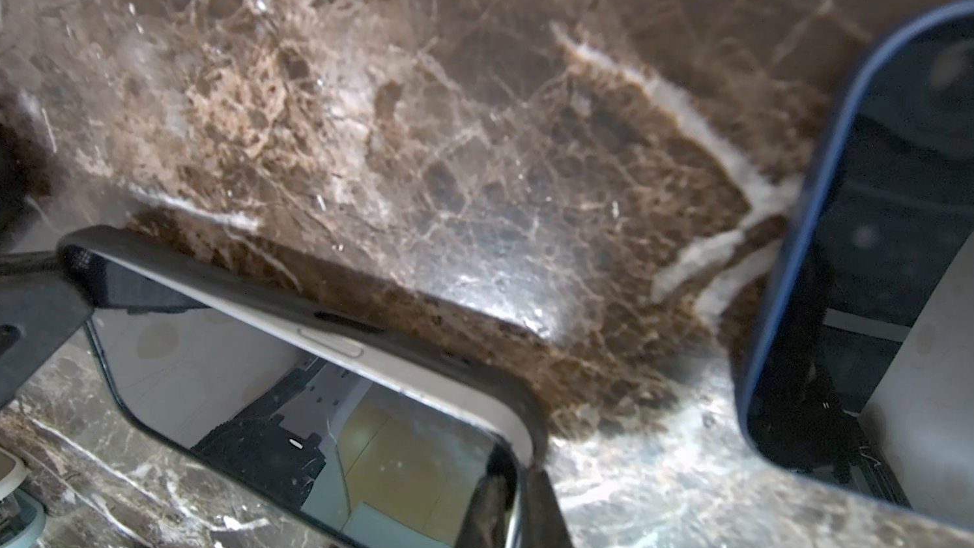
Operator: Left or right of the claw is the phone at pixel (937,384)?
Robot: right
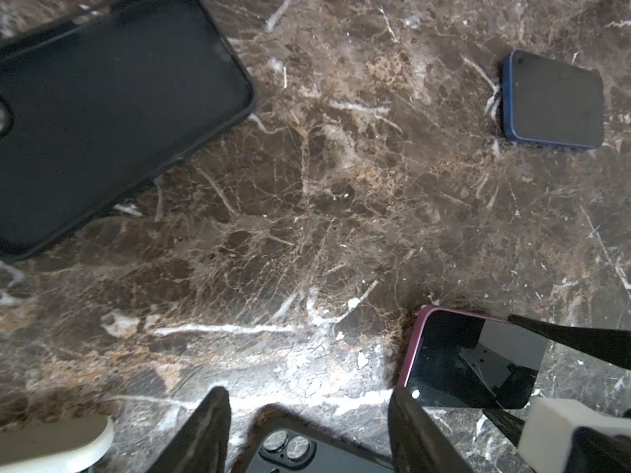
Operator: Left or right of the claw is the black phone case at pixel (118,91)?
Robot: left
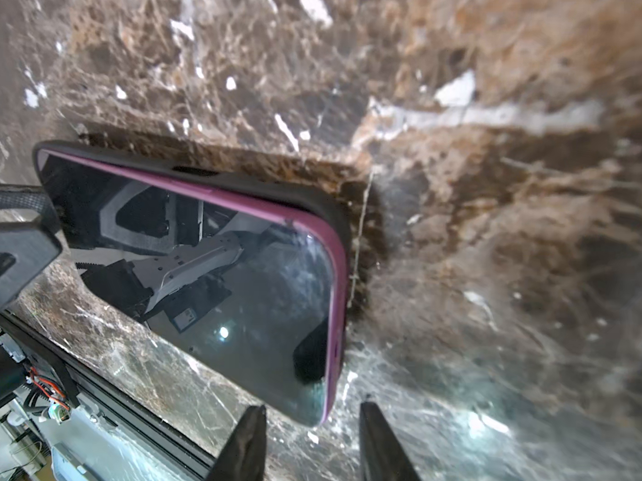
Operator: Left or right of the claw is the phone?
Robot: left
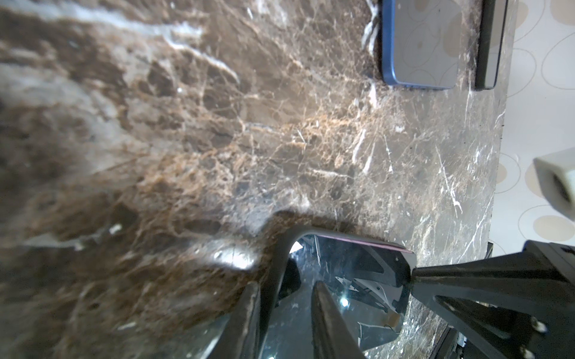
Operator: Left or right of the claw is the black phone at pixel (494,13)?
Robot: right
